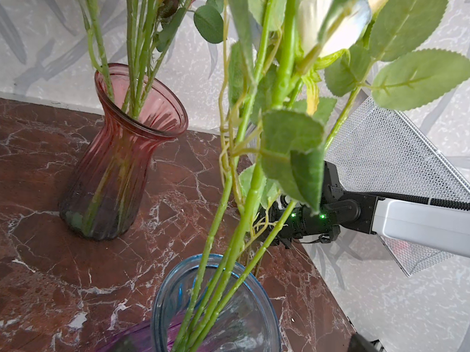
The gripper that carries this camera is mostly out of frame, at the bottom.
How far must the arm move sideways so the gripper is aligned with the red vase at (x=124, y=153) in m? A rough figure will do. About 0.13 meters to the left, I think.
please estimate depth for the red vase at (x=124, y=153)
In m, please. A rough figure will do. Roughly 0.28 meters.
